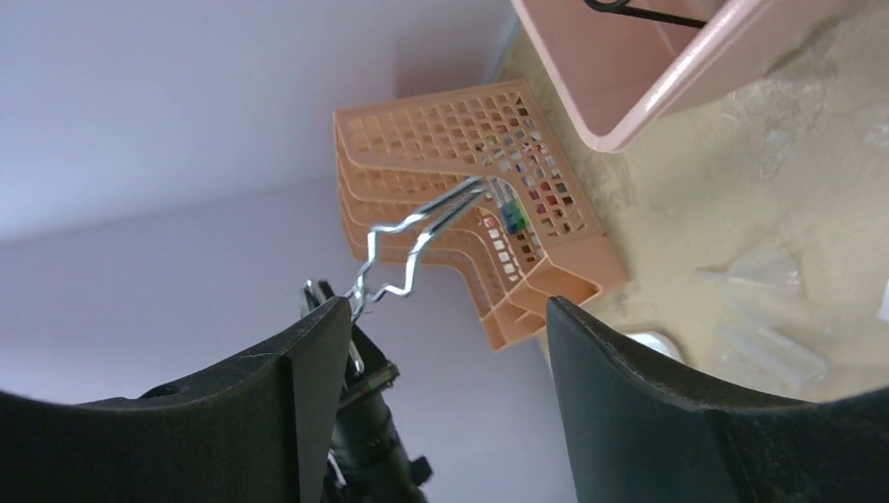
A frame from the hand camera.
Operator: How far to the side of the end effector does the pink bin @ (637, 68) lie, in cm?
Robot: 14.2 centimeters right
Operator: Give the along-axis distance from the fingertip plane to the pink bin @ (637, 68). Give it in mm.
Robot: 246 millimeters
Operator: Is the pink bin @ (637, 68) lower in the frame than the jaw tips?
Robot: no
